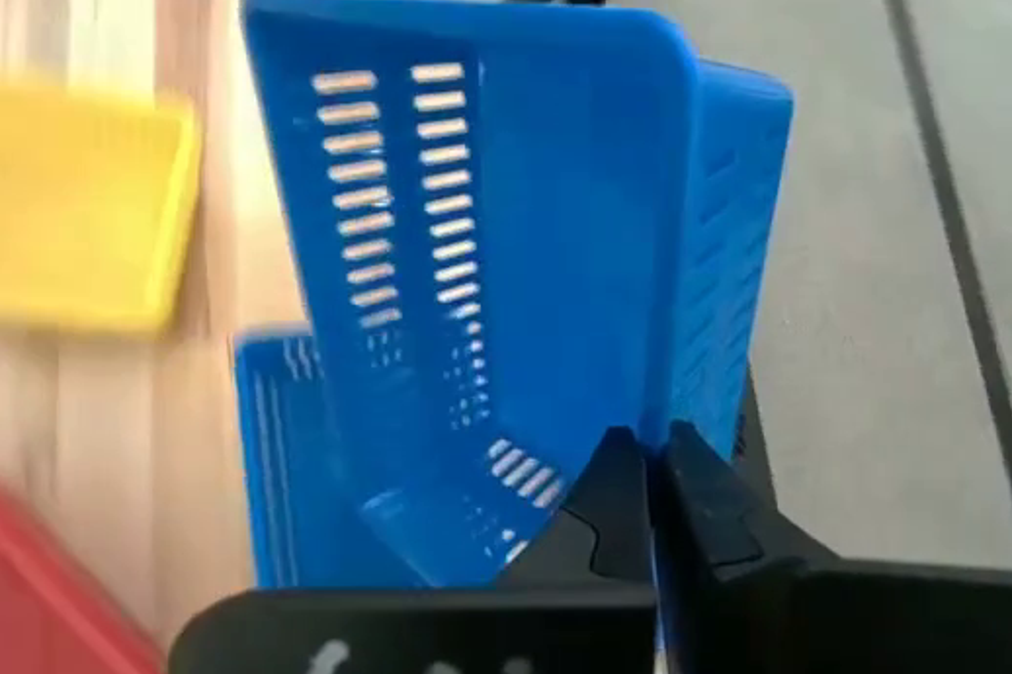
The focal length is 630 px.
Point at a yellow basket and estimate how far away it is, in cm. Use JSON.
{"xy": [65, 165], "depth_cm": 35.0}
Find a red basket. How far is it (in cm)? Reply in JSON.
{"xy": [36, 637], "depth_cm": 30.6}
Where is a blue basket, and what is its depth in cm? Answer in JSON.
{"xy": [530, 165], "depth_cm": 17.2}
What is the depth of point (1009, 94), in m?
1.82
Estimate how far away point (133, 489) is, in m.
0.33
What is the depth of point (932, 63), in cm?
176.6
